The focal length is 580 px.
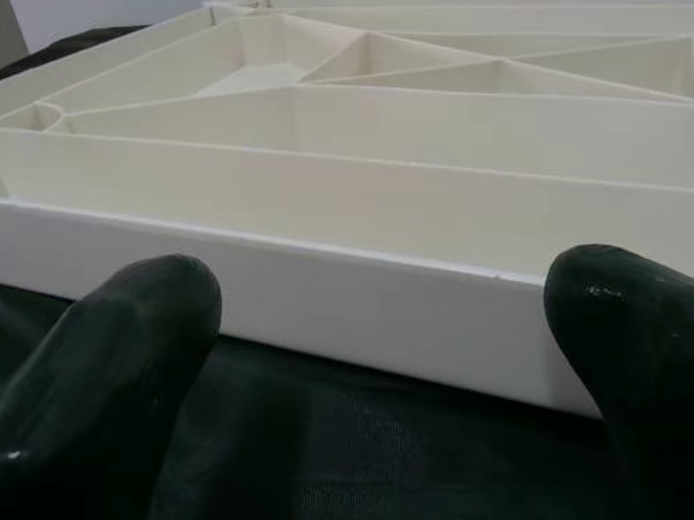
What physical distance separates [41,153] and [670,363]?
23.1cm

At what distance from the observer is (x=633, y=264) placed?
0.08 metres

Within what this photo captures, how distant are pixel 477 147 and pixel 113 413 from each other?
0.631 ft

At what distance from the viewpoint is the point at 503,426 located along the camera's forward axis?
13.7 cm

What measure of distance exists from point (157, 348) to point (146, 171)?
0.15 m

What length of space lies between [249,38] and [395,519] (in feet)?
1.17

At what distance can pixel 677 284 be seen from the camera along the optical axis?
0.07m

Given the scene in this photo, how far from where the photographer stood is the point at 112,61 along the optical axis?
334 millimetres

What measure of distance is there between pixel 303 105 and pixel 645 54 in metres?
0.16

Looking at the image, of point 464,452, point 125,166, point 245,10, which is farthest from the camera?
point 245,10

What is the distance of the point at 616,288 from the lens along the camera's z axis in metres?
0.08

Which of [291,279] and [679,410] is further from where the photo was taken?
[291,279]

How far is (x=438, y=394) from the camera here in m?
0.15

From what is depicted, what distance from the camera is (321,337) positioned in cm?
15.1

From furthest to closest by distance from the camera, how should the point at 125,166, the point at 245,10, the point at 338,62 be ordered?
the point at 245,10
the point at 338,62
the point at 125,166

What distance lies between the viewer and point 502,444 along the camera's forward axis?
134 millimetres

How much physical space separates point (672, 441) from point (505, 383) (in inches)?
2.59

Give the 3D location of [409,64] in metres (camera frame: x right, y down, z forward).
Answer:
(0.033, -0.106, 0.303)

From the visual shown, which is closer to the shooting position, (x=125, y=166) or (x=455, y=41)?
(x=125, y=166)

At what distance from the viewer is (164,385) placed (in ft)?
0.24

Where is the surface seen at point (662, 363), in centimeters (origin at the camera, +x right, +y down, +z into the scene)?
(3.9, 1.3, 7.1)

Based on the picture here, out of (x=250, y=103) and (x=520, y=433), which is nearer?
(x=520, y=433)

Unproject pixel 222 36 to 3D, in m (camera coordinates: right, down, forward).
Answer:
(-0.085, -0.154, 0.382)
